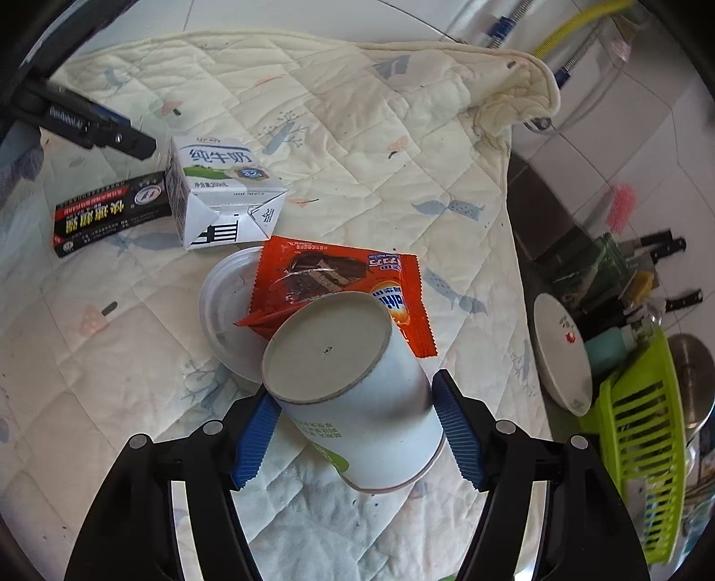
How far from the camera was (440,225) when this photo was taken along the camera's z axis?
11.19 inches

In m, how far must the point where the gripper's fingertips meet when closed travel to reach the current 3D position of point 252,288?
0.090

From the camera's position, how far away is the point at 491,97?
206 millimetres

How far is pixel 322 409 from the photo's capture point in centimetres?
7.9

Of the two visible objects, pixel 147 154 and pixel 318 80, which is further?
pixel 318 80

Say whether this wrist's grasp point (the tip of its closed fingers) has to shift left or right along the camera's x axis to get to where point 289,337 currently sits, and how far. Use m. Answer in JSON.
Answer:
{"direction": "left", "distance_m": 0.028}

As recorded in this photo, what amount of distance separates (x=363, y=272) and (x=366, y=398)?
101 mm

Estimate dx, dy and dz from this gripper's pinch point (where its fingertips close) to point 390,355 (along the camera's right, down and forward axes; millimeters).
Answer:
(9, -21, -46)

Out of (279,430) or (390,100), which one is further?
(390,100)

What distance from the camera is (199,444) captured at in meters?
0.062

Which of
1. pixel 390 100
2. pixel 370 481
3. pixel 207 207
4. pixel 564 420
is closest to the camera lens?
pixel 370 481

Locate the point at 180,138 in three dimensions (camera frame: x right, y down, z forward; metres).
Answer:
(-0.136, -0.127, 0.151)

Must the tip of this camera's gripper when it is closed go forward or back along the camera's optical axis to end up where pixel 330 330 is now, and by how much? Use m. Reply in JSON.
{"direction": "back", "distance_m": 0.031}

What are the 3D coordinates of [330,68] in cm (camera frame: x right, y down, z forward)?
(-3.0, -26.6, 22.5)

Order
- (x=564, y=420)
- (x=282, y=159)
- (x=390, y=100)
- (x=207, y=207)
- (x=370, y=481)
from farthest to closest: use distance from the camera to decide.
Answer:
1. (x=564, y=420)
2. (x=282, y=159)
3. (x=390, y=100)
4. (x=207, y=207)
5. (x=370, y=481)

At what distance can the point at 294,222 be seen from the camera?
22.5 centimetres

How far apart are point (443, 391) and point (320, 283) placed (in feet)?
0.311

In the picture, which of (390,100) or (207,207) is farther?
(390,100)

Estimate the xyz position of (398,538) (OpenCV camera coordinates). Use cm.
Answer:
(2.7, 15.2, 12.8)

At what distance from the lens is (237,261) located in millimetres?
165

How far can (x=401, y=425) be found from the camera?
0.092m

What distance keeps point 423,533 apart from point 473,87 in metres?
0.386

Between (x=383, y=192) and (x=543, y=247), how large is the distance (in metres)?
0.348

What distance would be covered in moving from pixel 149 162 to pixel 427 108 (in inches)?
11.11

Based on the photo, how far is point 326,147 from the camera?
24.9 cm

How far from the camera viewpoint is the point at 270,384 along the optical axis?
91 mm

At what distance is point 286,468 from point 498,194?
0.364m
